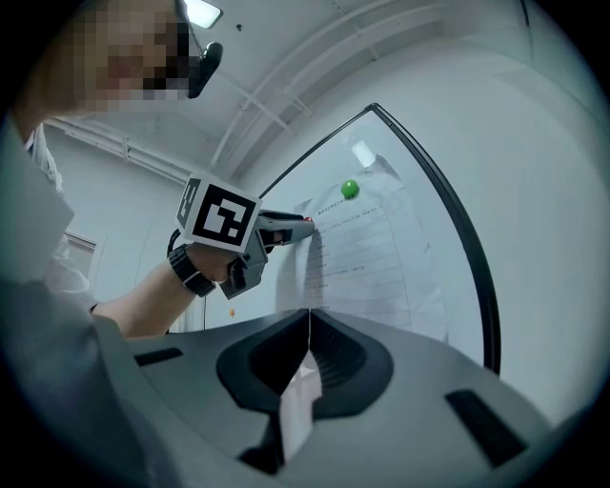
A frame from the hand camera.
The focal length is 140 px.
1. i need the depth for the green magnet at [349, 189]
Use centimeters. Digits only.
22.2
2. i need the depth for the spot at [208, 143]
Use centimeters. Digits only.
180.7
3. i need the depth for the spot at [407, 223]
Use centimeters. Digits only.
15.5
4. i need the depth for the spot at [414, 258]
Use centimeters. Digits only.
14.1
